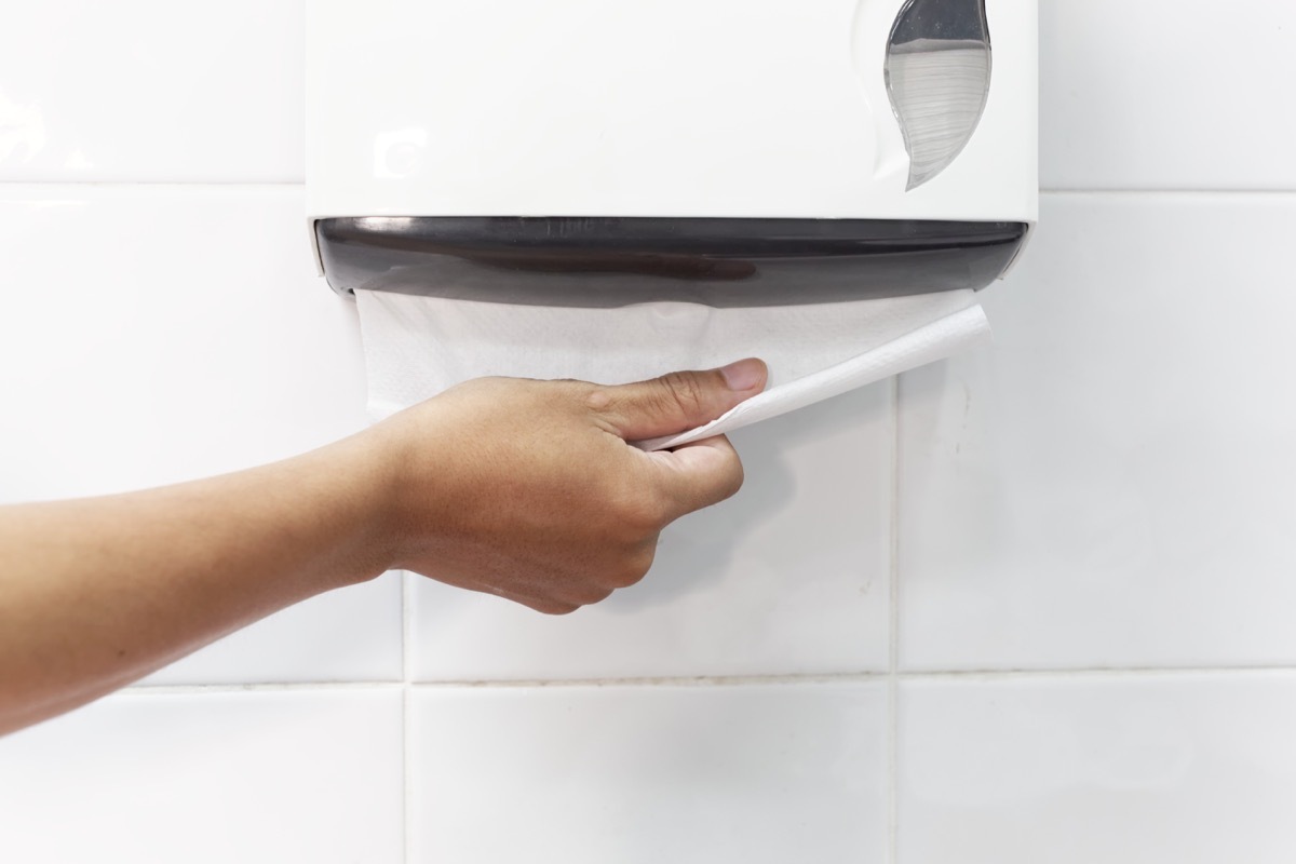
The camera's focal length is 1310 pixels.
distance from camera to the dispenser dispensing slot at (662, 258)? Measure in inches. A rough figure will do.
17 inches
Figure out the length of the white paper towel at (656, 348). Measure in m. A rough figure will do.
0.23 metres
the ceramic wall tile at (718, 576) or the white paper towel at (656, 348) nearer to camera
the white paper towel
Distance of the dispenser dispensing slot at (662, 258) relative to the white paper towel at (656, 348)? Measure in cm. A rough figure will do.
6 centimetres
